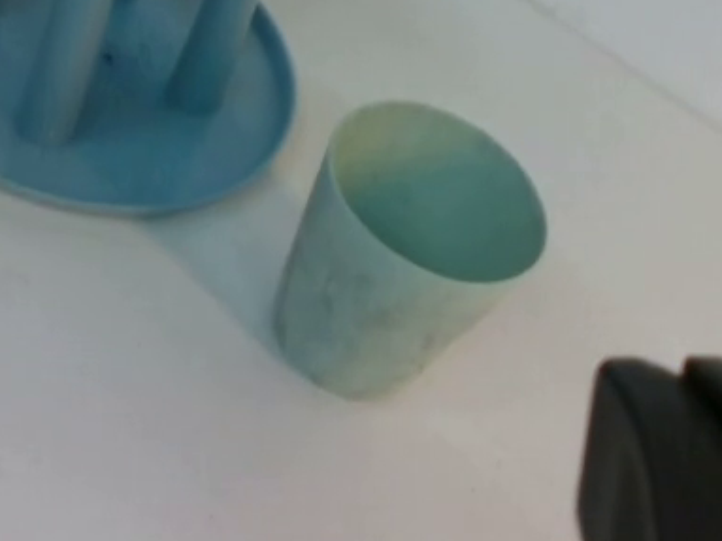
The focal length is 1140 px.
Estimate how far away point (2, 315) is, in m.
0.387
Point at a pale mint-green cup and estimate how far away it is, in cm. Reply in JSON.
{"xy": [425, 219], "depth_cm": 41.6}
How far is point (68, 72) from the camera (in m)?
0.419
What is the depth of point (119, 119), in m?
0.466
